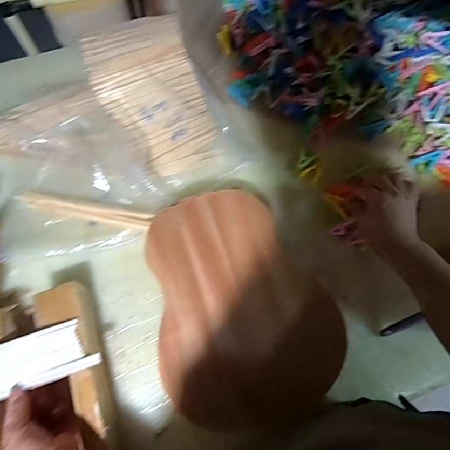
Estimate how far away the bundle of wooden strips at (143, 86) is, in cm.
59.1
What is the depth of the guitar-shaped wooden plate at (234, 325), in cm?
47.7
